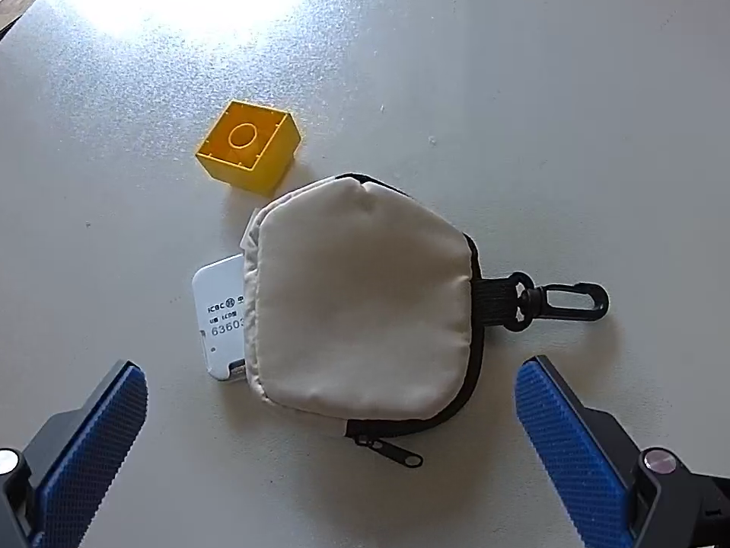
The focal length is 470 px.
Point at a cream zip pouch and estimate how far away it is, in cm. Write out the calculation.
Pixel: (363, 307)
Edge pixels: (347, 437), (449, 222)
Size in pixels = √((449 - 347)² + (437 - 222)²) = 238 px
Actual size ≈ 7.8 cm
Distance = focal length × actual size / size in pixels = 470 × 7.8 / 238 = 15.4 cm
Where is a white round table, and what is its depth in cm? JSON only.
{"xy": [481, 48], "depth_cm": 21.3}
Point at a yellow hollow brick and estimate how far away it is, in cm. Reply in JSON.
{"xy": [250, 143], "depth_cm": 18.9}
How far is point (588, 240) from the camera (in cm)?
16.1
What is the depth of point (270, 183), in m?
0.195
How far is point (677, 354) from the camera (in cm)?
13.3
